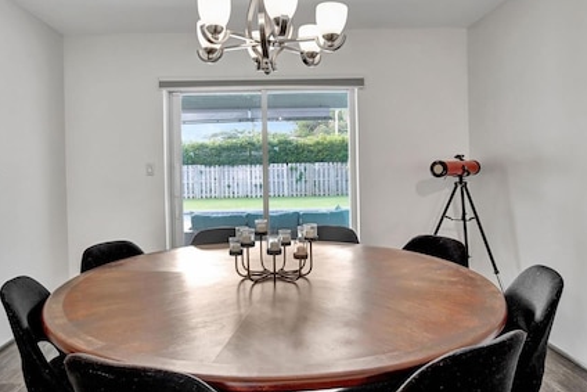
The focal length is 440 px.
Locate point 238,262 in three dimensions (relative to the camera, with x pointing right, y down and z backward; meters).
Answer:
(-0.27, 0.31, -2.08)

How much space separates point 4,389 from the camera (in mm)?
2315

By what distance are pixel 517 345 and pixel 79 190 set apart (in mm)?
3593

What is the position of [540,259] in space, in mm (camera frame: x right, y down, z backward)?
(1609, 412, -3019)

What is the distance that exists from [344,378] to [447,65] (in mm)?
3531

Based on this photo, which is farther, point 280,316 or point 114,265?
point 114,265

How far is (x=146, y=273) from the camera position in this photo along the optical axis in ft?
6.04

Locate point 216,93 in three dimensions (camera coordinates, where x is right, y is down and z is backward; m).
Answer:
(-0.70, -0.93, -3.87)

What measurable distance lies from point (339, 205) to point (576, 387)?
7.04 feet

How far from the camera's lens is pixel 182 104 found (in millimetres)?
3892

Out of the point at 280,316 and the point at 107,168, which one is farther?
the point at 107,168

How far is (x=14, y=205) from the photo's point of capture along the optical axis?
2.92m

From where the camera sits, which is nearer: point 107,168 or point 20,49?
point 20,49

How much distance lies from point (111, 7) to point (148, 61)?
0.69 meters

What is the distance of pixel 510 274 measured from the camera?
11.2 ft

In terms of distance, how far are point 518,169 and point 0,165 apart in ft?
11.7

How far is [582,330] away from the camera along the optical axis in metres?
2.67

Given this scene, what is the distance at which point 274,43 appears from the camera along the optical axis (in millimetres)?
1745

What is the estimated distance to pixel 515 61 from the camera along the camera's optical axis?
320 cm

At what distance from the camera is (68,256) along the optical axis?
373 centimetres

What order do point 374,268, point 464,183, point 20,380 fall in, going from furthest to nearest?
1. point 464,183
2. point 20,380
3. point 374,268

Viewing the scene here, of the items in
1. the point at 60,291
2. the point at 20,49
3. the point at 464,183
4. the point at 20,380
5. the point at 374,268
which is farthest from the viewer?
the point at 464,183

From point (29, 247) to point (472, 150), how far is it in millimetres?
3668
